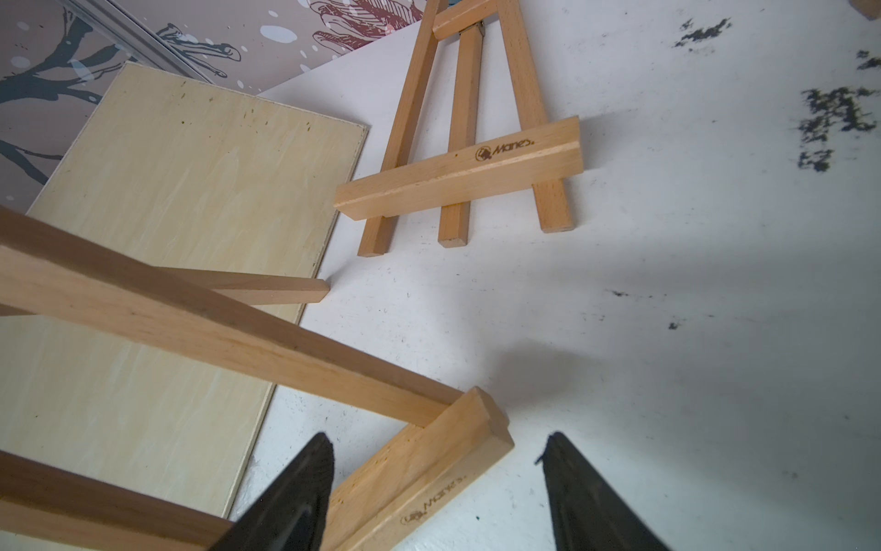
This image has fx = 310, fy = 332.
Query: What distance is the easel near (142, 308) from the robot's fingertips in cm? Just the number.
Result: 9
